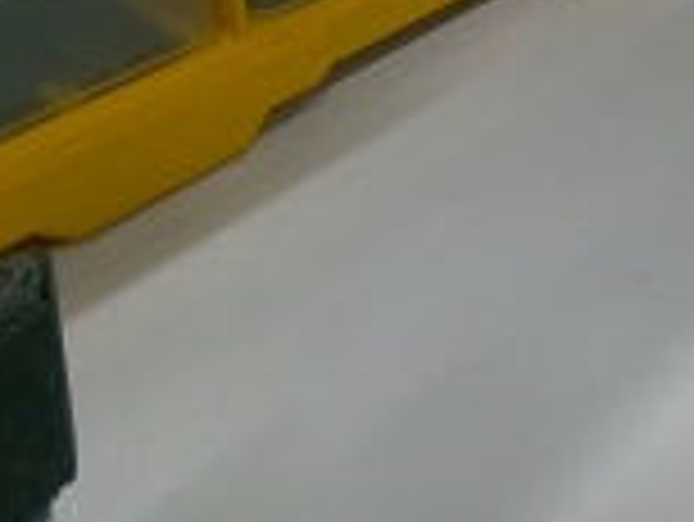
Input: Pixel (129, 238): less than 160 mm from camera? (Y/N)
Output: N
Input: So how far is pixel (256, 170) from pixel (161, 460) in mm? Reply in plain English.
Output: It's about 88 mm.
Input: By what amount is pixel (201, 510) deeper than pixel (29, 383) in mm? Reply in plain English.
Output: Pixel (201, 510) is 98 mm farther back.
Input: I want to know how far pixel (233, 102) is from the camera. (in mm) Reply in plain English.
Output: Somewhere near 249 mm.
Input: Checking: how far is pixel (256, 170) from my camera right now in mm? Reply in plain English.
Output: It's roughly 254 mm from the lens.
